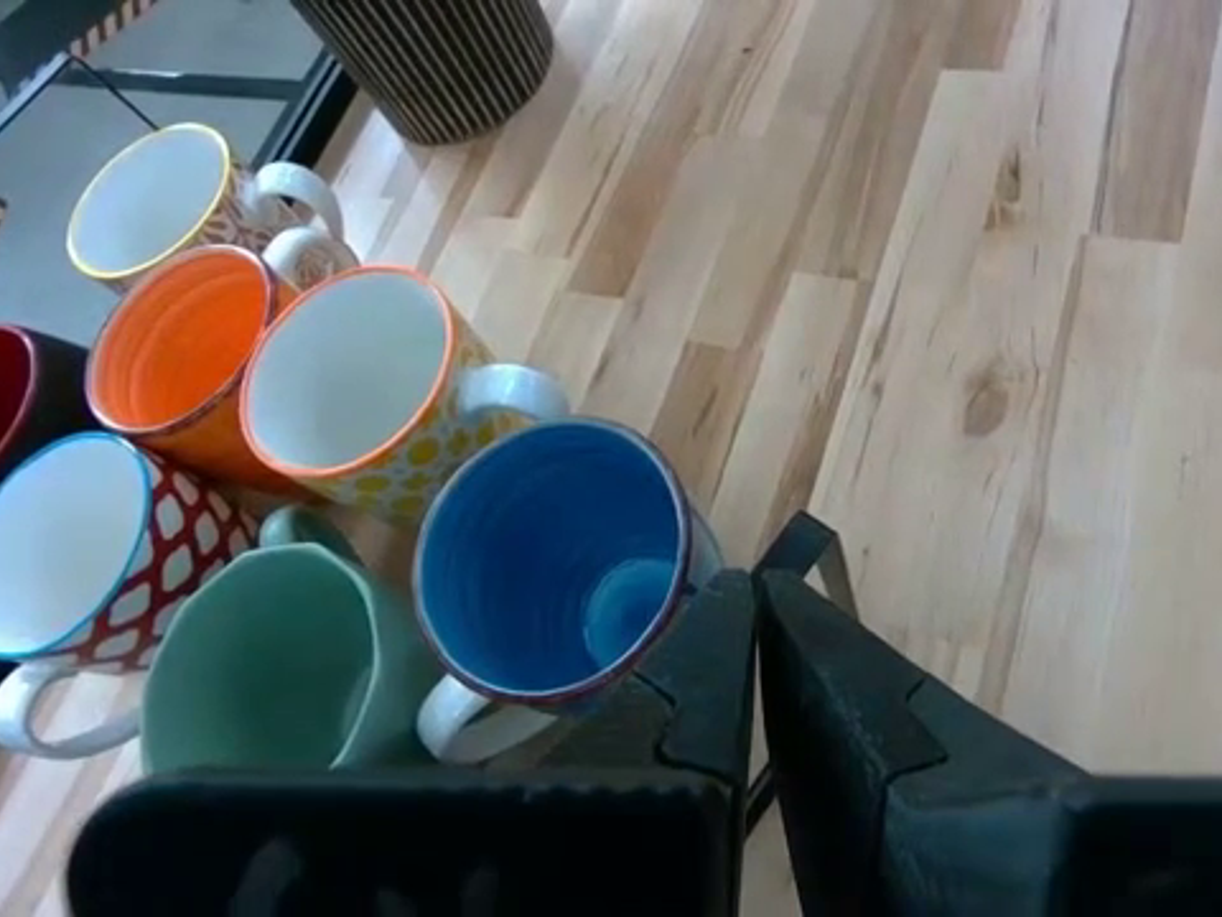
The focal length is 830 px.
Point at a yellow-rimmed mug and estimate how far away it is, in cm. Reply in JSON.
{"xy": [176, 199], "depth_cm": 35.5}
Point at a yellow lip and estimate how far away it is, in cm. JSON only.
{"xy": [103, 276], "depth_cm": 34.3}
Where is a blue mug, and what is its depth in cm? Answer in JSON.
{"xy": [566, 548], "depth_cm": 30.5}
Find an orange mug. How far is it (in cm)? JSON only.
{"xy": [169, 352], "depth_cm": 34.1}
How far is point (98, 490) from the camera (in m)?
0.30
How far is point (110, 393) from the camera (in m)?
0.32
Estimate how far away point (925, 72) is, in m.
0.46
